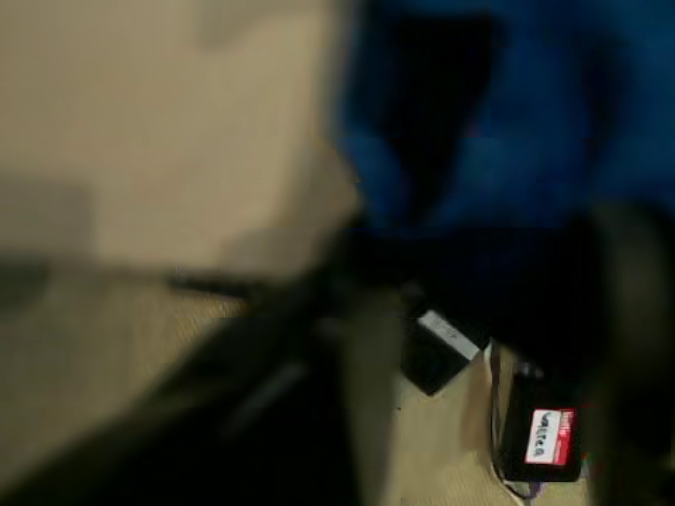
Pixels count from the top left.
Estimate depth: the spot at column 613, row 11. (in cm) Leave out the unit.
10.6
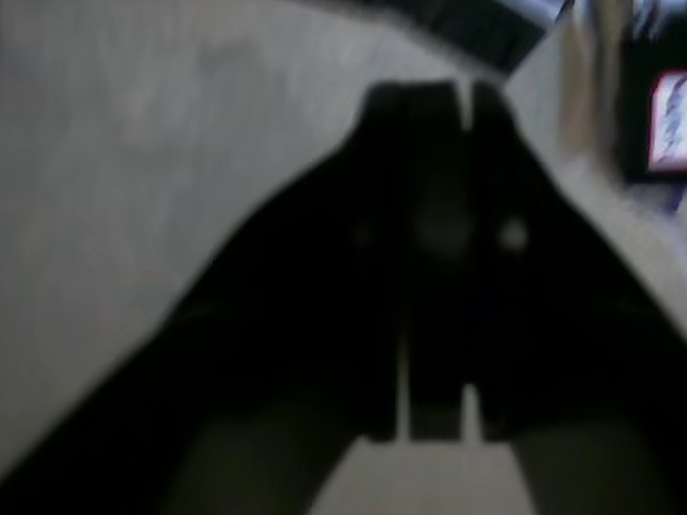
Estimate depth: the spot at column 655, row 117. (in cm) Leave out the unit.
54.7
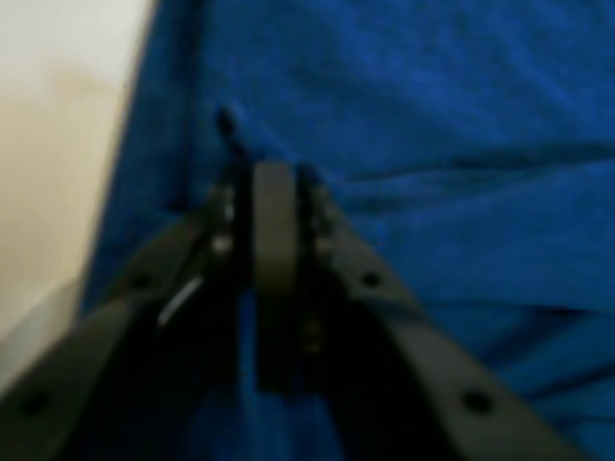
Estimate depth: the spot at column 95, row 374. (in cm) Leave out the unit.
6.4
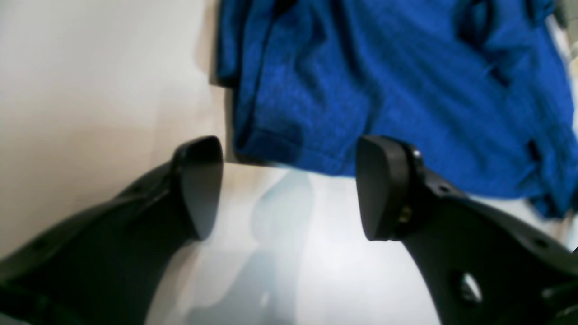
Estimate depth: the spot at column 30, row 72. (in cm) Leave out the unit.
10.5
